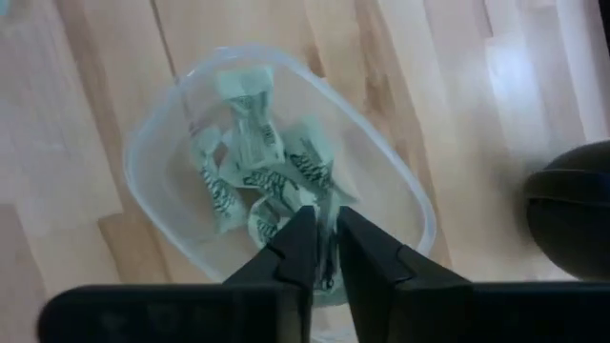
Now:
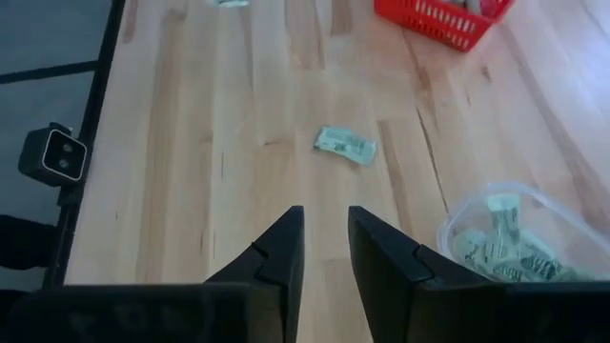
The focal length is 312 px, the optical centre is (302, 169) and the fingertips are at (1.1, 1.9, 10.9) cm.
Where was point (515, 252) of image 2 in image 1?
[272, 154]
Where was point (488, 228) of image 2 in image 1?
[229, 124]
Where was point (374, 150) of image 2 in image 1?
out of view
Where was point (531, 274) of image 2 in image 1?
[298, 178]
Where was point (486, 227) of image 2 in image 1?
[227, 123]
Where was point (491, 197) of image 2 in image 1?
[223, 74]
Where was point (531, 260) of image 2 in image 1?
[300, 159]
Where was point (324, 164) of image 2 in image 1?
out of view
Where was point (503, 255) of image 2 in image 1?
[258, 159]
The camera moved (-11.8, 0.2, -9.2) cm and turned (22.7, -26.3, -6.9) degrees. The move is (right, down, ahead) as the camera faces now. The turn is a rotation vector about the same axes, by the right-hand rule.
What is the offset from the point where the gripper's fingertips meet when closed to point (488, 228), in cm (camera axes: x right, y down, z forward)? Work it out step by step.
Match in image 1: (229, 124)
Lens distortion: small
Corrected for the turn = (229, 124) rotated by (-22.7, 26.3, 6.9) degrees = (375, 252)
Disparity in x = 375 - 488 = -113 px
Pixels from centre = 375 - 302 = 73 px
Depth = (focal length * move right - pixels from centre * move ahead) / disparity = (312 * (-11.8) - 73 * (-9.2)) / (-113) = (-3681.6 - (-671.6)) / (-113) = -3010 / (-113) = 26.6 cm
Right of the camera = (x - centre x) * depth / focal length = (488 - 302) * 26.6 / 312 = 15.9 cm
Down from the camera = (y - centre y) * depth / focal length = (228 - 169) * 26.6 / 312 = 5.0 cm
Offset = (right, down, depth) - fingertips = (15.9, 5.0, 26.6) - (1.1, 1.9, 10.9) = (14.8, 3.1, 15.7) cm
Would the fingertips close on that exact spot? no
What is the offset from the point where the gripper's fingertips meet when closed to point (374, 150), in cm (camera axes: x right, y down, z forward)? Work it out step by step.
Match in image 1: out of view, so can't triangulate
Depth: about 30.8 cm
Right of the camera = (x - centre x) * depth / focal length = (374 - 302) * 30.8 / 312 = 7.1 cm
Down from the camera = (y - centre y) * depth / focal length = (150 - 169) * 30.8 / 312 = -1.9 cm
Offset = (right, down, depth) - fingertips = (7.1, -1.9, 30.8) - (1.1, 1.9, 10.9) = (6.0, -3.8, 19.9) cm
Would the fingertips close on that exact spot? no
